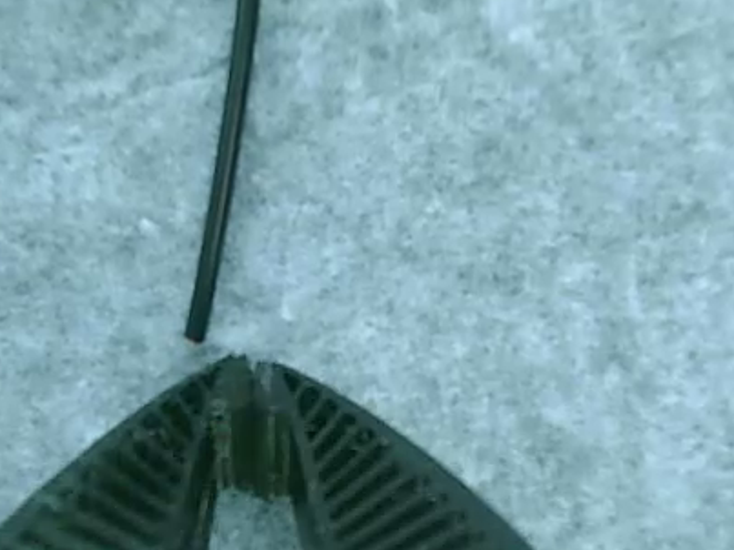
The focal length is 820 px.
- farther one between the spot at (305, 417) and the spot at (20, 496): the spot at (20, 496)
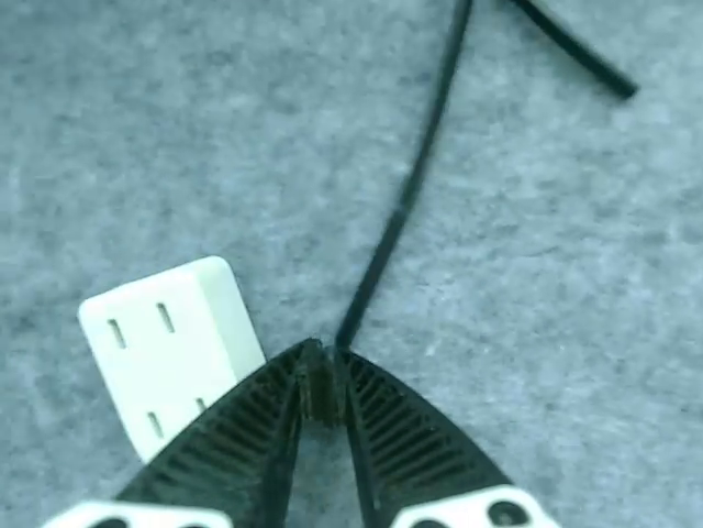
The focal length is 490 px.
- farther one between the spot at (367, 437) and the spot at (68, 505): the spot at (68, 505)
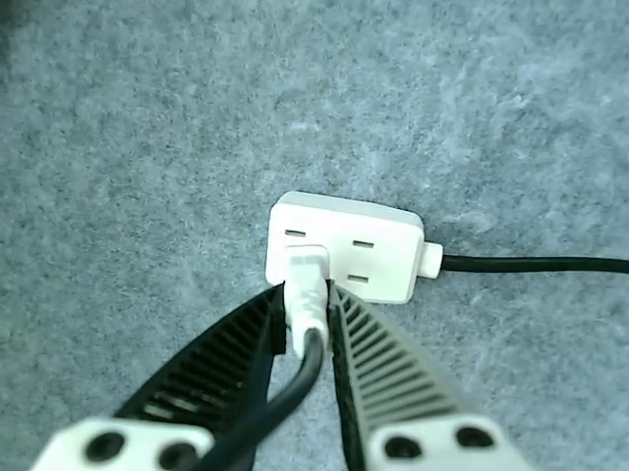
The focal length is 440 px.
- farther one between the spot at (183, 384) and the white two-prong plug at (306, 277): the white two-prong plug at (306, 277)
